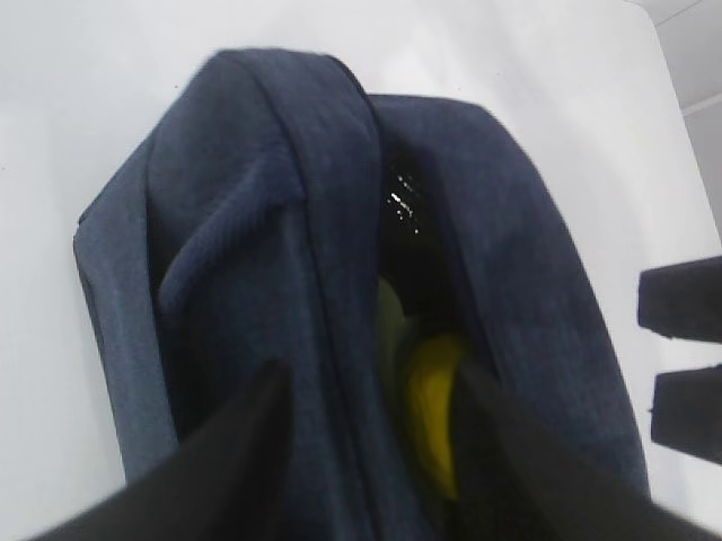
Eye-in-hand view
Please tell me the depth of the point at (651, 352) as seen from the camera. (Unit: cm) 50.0 centimetres
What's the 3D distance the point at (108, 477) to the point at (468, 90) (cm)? 36.2 centimetres
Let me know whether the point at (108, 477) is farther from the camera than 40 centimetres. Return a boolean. false
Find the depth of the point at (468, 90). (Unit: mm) 447 millimetres
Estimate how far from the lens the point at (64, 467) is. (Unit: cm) 25.0 centimetres
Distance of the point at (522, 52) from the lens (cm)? 49.6 centimetres
